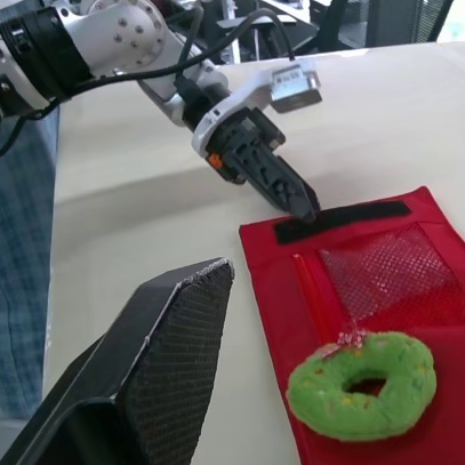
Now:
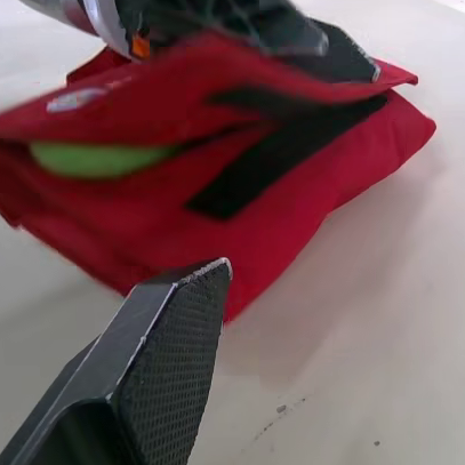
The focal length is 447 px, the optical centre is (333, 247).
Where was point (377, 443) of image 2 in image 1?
out of view
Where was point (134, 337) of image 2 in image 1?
on the gripper
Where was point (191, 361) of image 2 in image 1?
on the gripper
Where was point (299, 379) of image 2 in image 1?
out of view
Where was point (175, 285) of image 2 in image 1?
on the gripper
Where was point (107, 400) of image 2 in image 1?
on the gripper
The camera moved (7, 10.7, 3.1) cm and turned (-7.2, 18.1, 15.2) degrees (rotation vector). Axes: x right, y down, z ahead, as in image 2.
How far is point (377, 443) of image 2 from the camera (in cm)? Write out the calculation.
In image 1: out of view, so can't triangulate
Depth by eye ≈ 15.5 cm
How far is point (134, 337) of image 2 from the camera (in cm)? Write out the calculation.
In image 1: it moves with the camera, so can't triangulate
Depth by eye ≈ 6.5 cm
